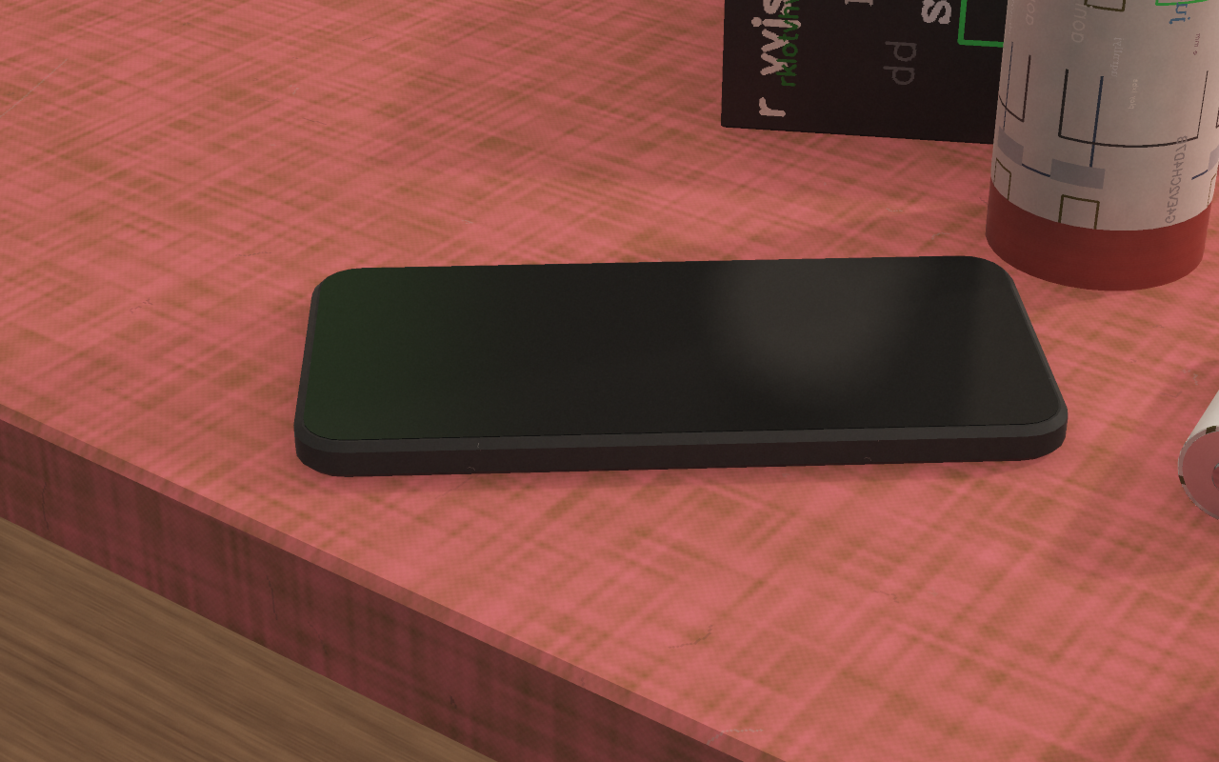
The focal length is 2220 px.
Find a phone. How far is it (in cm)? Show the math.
Location: (671, 367)
Edge pixels: (301, 373), (1045, 356)
Apparent size = √((1045 − 301)² + (373 − 356)²) = 744 px
Physical size ≈ 15.0 cm
Distance = focal length × physical size / apparent size = 2220 × 15.0 / 744 = 44.8 cm
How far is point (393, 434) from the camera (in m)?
0.42
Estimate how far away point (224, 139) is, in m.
0.56
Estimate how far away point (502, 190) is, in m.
0.53
